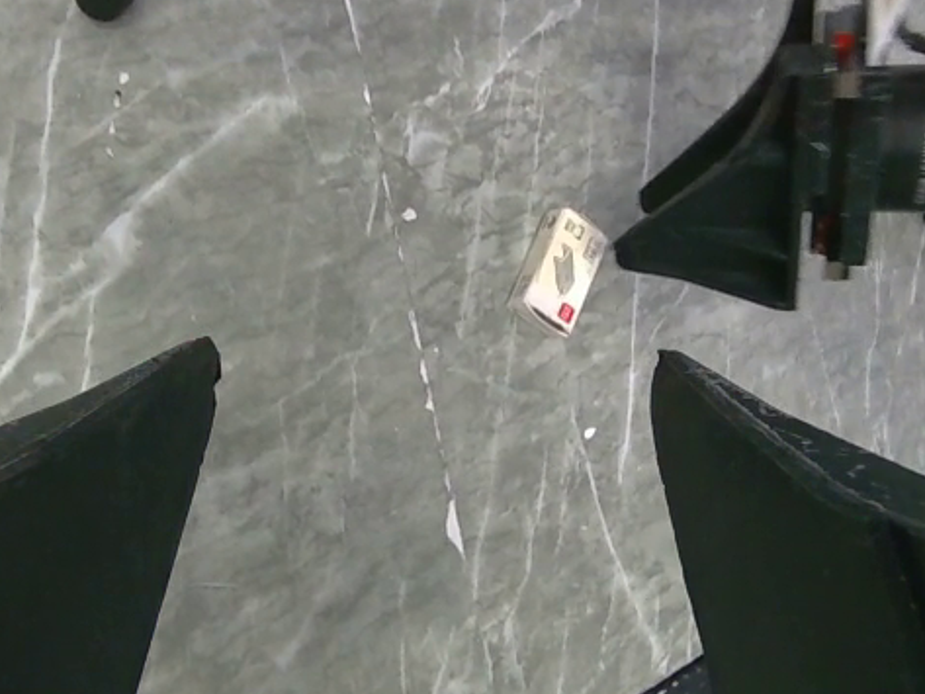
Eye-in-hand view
How long is the box @ (566, 251) in reality? Answer: 2.3 in
is the box @ (566, 251) thinner than 2.5 in across Answer: yes
Tell me the distance from the viewpoint to the box @ (566, 251). Answer: 14.5 in
